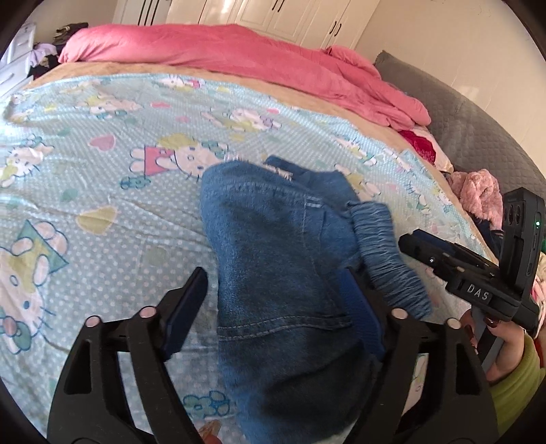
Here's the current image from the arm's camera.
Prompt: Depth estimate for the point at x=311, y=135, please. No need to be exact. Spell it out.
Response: Thirty-six centimetres.

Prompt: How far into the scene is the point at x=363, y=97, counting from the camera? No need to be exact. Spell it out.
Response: Eighty-six centimetres.

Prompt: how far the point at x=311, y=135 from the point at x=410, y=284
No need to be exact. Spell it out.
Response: Thirty-two centimetres.

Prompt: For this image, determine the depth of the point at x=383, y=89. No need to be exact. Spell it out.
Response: Eighty-eight centimetres.

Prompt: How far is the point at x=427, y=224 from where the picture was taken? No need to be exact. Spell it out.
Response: Thirty-two centimetres.

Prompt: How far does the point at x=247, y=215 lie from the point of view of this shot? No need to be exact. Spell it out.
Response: Twelve centimetres.

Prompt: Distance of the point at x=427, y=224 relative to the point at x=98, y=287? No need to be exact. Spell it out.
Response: Forty-seven centimetres.

